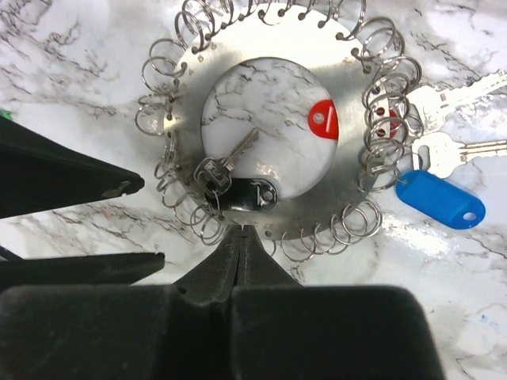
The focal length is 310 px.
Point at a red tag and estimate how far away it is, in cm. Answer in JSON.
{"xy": [322, 118], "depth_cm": 18.0}
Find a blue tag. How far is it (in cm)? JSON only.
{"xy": [425, 191], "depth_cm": 17.2}
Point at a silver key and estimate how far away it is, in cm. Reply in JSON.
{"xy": [447, 153], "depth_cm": 16.8}
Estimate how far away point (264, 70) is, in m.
0.182
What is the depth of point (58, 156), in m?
0.124
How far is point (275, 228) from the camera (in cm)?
20.8
